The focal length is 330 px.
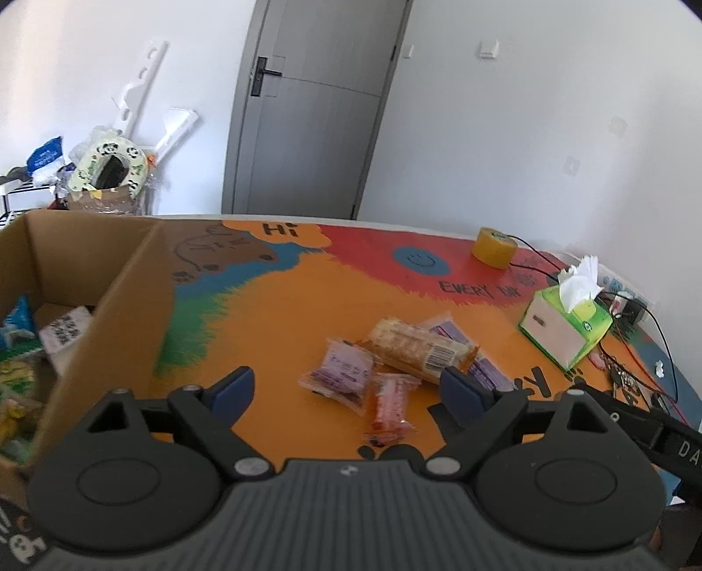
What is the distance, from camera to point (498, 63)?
0.897 meters

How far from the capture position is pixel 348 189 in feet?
6.579

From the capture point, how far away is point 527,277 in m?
0.553

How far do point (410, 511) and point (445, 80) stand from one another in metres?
1.577

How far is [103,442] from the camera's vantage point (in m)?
0.055

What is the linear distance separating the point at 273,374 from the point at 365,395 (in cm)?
7.5

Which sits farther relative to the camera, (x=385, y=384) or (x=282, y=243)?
(x=282, y=243)

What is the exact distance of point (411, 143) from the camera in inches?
58.36

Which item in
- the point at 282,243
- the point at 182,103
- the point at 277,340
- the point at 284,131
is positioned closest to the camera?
the point at 277,340

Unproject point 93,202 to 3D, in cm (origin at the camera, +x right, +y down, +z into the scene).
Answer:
(-122.8, -43.9, 117.3)

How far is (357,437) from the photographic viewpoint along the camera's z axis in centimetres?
21.7

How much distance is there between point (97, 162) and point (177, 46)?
72.4cm

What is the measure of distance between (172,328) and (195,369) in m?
0.054

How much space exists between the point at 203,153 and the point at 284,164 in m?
0.480

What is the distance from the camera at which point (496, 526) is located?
0.135 ft

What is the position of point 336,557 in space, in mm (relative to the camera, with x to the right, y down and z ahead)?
(-2, 40, 37)

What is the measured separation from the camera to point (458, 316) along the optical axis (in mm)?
383

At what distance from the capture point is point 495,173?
3.295 ft

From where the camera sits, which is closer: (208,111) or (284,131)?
(208,111)

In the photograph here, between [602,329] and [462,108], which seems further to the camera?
[462,108]

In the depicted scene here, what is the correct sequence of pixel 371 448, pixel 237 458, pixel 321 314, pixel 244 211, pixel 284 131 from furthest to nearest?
pixel 244 211 > pixel 284 131 > pixel 321 314 > pixel 371 448 > pixel 237 458

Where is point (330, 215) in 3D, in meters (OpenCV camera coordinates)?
(-0.114, -0.504, 2.072)

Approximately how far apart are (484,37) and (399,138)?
74.9 cm
